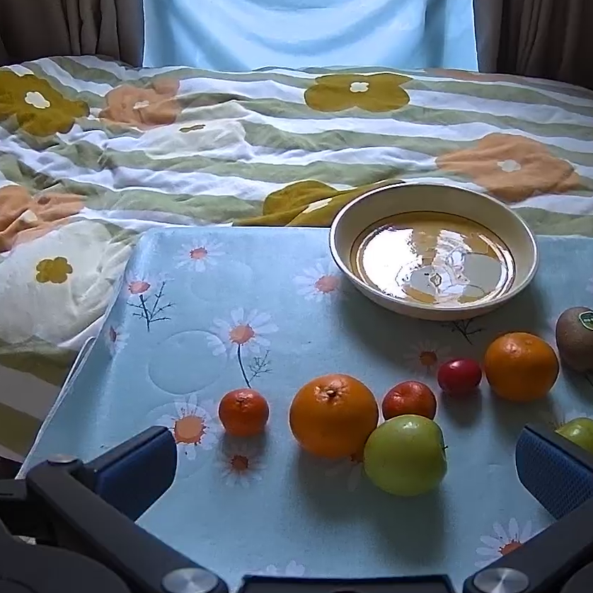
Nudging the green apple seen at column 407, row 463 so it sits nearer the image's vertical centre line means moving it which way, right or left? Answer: left
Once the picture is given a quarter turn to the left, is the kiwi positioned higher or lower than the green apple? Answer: higher
